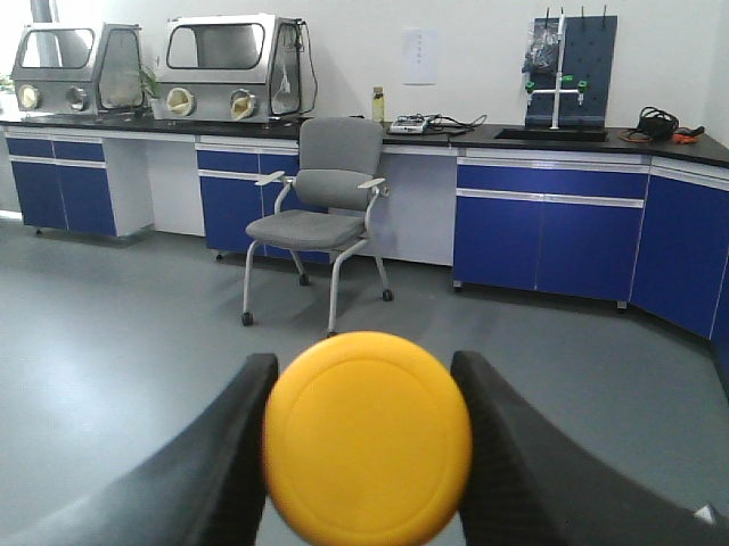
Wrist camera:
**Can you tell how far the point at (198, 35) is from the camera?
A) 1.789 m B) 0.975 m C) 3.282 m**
C) 3.282 m

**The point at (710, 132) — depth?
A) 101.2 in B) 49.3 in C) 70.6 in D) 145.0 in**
A) 101.2 in

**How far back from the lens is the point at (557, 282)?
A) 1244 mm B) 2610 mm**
B) 2610 mm

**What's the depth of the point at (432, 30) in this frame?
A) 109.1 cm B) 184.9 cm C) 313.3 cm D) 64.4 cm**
C) 313.3 cm

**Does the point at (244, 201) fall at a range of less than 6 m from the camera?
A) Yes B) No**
A) Yes

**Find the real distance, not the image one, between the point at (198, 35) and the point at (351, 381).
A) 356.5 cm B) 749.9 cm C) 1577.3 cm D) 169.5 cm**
A) 356.5 cm

